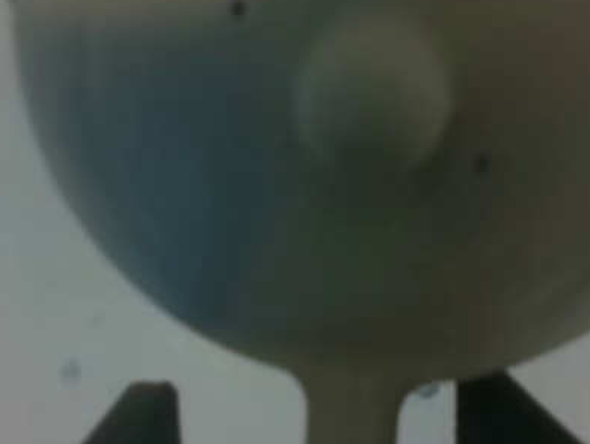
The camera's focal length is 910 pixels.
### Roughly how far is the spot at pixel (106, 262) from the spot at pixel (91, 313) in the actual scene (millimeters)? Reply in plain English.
roughly 11 mm

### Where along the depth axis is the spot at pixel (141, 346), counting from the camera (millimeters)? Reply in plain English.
173 mm.

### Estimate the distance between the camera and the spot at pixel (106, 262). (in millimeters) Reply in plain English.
167 mm or so.

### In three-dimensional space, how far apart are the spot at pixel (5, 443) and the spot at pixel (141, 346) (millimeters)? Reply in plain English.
approx 37 mm

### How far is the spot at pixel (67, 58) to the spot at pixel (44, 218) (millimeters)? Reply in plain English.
Straight line: 32 mm.

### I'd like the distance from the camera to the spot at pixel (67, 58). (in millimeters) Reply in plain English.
Close to 150 mm.

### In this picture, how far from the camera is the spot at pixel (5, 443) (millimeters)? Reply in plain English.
184 mm, roughly.

